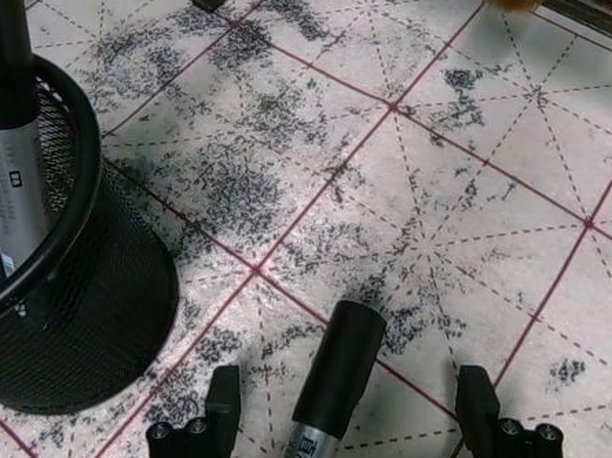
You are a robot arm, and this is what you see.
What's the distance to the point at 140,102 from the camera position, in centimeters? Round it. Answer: 26
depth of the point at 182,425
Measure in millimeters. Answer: 195
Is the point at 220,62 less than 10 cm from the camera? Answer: no
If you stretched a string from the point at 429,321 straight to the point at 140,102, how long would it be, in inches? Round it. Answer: 7
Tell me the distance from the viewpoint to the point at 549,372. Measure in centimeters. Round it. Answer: 20
